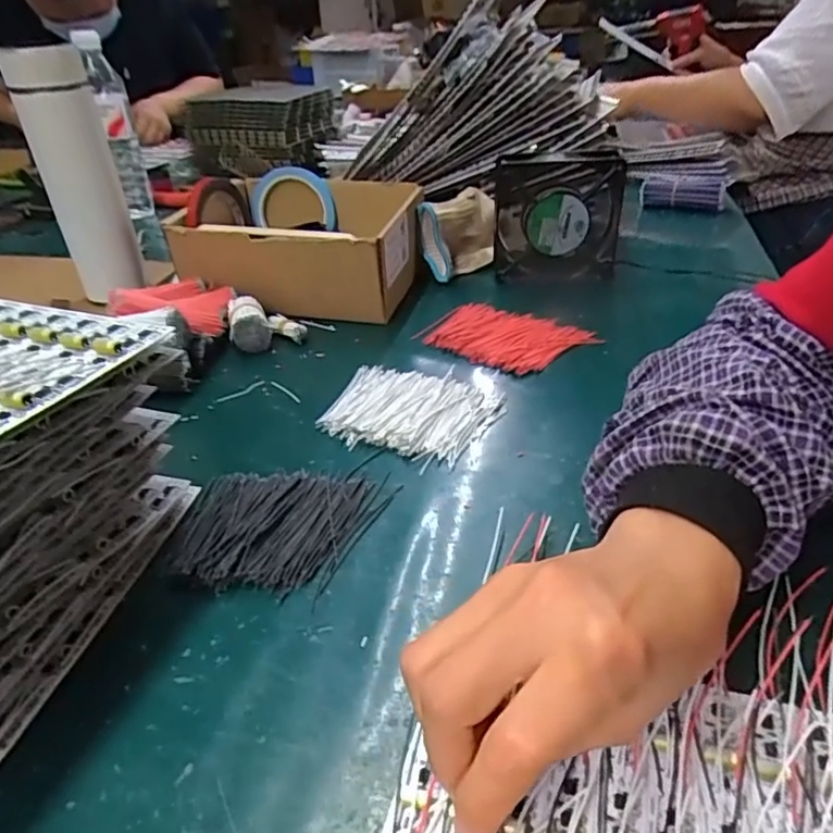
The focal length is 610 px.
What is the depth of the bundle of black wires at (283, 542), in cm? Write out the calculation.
Edge pixels: (167, 569), (398, 488)
Actual size ≈ 14.2 cm
Apparent size = √((398 − 167)² + (569 − 488)²) = 245 px
Distance from the camera = focal length × actual size / apparent size = 610 × 14.2 / 245 = 35.4 cm
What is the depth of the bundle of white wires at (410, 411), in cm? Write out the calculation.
Edge pixels: (316, 425), (505, 401)
Actual size ≈ 14.0 cm
Apparent size = √((505 − 316)² + (425 − 401)²) = 191 px
Distance from the camera = focal length × actual size / apparent size = 610 × 14.0 / 191 = 44.7 cm
